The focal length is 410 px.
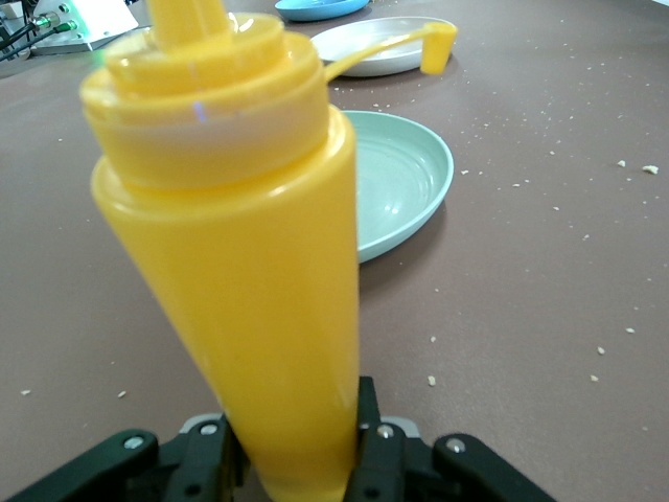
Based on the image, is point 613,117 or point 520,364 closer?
point 520,364

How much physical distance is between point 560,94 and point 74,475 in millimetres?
451

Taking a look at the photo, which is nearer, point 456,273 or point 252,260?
point 252,260

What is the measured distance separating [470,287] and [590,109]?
0.826ft

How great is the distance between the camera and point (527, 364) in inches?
7.09

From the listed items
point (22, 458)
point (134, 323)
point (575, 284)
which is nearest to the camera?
point (22, 458)

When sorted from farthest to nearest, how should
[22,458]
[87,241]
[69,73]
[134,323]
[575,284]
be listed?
[69,73] > [87,241] > [134,323] > [575,284] > [22,458]

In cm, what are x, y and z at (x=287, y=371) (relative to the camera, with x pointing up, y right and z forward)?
(-2.3, -1.0, 8.0)

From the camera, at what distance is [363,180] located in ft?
0.988

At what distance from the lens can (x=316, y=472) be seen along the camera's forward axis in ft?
0.384

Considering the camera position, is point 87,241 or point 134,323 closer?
point 134,323

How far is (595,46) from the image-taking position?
47.2 centimetres

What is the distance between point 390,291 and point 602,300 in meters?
0.106

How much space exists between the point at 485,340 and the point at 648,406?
65 mm

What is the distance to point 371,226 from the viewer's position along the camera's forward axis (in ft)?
0.838

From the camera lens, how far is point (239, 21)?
0.056 metres

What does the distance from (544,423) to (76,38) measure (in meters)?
1.062

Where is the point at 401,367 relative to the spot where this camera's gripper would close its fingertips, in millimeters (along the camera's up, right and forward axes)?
(7, 41, 24)

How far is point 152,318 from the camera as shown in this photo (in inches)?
9.16

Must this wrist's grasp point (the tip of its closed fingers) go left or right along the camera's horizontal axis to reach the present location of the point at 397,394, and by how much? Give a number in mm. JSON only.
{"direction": "right", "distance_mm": 37}

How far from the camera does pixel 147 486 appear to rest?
0.103 metres

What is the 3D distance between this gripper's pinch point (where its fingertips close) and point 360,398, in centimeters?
3.4

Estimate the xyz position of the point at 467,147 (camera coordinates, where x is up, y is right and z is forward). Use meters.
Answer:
(0.086, 0.107, 0.332)

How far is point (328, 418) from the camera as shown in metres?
0.100

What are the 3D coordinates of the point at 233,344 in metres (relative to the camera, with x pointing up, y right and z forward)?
(-0.016, -0.018, 0.072)

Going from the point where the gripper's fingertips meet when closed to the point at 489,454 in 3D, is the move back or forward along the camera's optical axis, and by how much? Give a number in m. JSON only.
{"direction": "back", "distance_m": 0.059}

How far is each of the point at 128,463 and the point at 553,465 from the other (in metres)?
0.143
